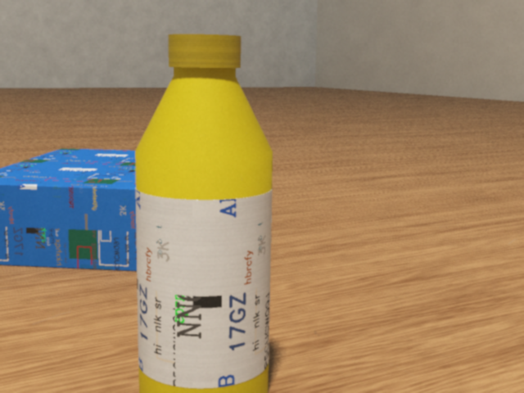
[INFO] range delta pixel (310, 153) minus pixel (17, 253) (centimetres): 65.1
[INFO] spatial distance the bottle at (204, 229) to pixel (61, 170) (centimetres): 31.2
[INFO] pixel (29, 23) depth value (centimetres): 330.7
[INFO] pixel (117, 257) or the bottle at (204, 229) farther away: pixel (117, 257)
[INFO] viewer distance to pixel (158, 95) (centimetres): 289.5
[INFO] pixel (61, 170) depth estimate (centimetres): 55.7
